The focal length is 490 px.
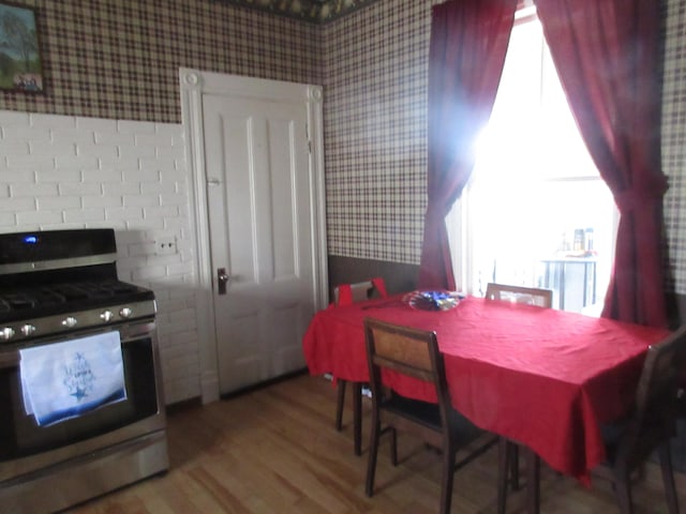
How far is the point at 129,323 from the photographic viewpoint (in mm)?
2357

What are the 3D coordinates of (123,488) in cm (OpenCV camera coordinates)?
(-107, 114, 242)

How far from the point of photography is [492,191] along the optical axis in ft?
10.00

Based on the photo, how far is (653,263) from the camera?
217 cm

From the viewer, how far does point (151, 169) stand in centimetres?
301

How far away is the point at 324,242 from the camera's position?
3.95 meters

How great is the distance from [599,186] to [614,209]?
0.32m

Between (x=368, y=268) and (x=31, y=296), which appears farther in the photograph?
(x=368, y=268)

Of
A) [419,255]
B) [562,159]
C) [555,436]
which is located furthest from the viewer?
[419,255]

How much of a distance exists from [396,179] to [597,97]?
137 centimetres

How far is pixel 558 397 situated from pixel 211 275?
2383 mm

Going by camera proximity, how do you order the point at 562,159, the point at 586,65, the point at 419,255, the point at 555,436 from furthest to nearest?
1. the point at 419,255
2. the point at 562,159
3. the point at 586,65
4. the point at 555,436

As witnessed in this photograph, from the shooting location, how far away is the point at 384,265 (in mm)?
3512

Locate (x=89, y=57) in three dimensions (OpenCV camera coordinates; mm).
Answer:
(-1420, -1119, 2760)

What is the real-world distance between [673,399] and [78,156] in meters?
3.06

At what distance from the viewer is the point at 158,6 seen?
299cm

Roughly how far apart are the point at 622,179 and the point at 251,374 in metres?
2.67

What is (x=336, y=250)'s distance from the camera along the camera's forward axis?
3.93 m

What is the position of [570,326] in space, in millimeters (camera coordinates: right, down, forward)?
(990, 301, 2143)

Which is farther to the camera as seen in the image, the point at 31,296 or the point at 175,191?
the point at 175,191

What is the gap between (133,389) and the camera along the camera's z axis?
2412 mm

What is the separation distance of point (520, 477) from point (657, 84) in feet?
6.28

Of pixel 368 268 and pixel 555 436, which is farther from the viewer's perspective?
pixel 368 268
